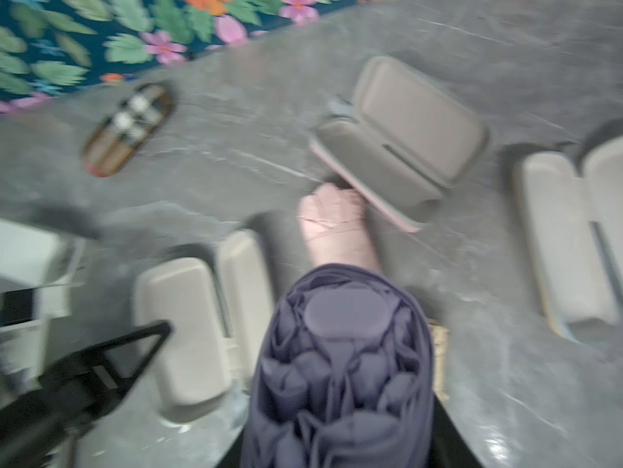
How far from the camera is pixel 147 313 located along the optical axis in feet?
1.297

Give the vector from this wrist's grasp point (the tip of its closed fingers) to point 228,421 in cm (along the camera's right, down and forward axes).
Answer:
(-11.0, 16.4, 24.1)

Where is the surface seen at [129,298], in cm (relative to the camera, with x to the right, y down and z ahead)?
(-26.1, 8.7, 41.3)

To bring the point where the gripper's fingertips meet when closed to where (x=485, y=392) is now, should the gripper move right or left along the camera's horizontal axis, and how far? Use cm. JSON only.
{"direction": "right", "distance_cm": 17.0}

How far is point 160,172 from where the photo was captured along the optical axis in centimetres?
44.0

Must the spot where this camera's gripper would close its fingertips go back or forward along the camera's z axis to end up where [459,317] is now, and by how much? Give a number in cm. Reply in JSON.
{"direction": "forward", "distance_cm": 18.0}

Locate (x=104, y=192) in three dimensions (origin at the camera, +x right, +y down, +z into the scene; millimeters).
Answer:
(-335, -64, 467)

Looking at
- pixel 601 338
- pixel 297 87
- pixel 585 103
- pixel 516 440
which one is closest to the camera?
pixel 601 338

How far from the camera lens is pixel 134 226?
0.435 meters

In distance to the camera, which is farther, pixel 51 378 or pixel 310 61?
pixel 310 61

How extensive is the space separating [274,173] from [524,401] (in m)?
0.381

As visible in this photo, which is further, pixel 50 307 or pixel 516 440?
pixel 50 307

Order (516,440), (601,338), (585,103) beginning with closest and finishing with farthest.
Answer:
(601,338) → (516,440) → (585,103)

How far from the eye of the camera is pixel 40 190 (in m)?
0.512

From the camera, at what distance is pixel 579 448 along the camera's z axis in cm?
22.4

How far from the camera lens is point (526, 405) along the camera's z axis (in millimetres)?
243

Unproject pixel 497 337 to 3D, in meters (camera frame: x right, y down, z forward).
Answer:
(0.199, 0.103, 0.261)

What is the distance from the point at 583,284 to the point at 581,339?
61mm

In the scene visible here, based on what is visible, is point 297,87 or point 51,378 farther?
point 297,87

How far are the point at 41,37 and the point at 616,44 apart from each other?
2.604 ft

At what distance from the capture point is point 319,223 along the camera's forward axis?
0.296m

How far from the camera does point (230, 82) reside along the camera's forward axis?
0.434 m

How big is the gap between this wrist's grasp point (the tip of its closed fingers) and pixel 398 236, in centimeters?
24.1

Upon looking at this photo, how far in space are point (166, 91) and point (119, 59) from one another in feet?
0.282

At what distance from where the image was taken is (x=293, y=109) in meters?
0.388

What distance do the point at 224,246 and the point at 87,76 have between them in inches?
15.99

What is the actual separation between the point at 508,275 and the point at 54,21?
2.264 ft
